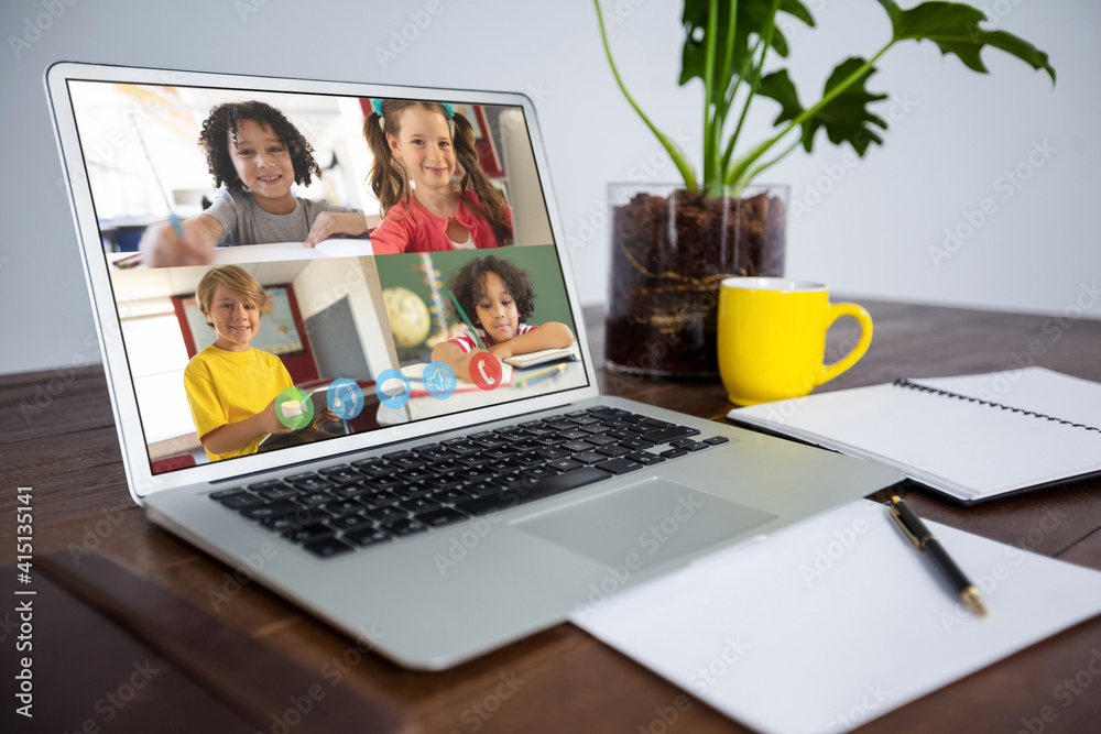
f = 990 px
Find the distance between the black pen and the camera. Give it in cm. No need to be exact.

42cm

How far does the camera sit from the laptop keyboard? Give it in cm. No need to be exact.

48cm

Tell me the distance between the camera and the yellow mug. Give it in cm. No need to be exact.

67cm

